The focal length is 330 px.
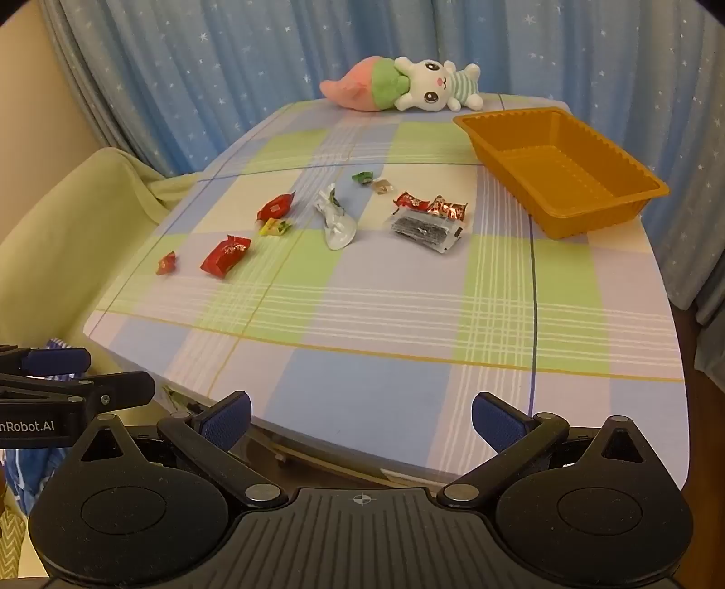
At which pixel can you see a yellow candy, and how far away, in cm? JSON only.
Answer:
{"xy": [274, 227], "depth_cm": 44.3}

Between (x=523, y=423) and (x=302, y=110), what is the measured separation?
36.84 inches

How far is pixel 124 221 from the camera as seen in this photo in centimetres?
115.4

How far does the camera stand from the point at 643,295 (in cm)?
27.2

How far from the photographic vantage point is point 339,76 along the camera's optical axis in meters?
0.820

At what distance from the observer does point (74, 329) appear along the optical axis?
1000 mm

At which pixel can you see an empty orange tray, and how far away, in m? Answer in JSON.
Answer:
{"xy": [589, 217], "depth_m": 0.304}

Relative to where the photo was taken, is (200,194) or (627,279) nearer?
(627,279)

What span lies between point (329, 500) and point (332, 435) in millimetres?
221

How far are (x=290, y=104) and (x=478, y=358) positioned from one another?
929 millimetres

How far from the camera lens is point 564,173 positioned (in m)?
0.417

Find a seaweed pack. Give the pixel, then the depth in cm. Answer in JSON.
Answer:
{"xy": [426, 230], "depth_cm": 36.4}

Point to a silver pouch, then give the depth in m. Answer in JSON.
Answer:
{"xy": [336, 220], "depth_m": 0.410}

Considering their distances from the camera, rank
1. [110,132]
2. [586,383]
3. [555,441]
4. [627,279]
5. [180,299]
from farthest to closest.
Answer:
1. [110,132]
2. [180,299]
3. [627,279]
4. [586,383]
5. [555,441]

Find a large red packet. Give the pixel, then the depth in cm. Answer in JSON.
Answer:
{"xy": [226, 254], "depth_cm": 40.7}

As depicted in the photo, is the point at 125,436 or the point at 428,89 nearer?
the point at 125,436

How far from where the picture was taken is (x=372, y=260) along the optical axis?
38.0cm

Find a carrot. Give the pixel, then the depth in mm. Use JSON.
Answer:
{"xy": [403, 88], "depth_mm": 603}

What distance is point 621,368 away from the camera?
0.237 meters

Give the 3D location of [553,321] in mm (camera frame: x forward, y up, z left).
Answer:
(284, -7, -182)

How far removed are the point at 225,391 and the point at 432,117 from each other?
0.633 m

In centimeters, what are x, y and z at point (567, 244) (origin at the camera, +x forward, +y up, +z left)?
(33.6, 7.9, -24.0)

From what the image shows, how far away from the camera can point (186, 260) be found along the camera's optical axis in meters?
0.465
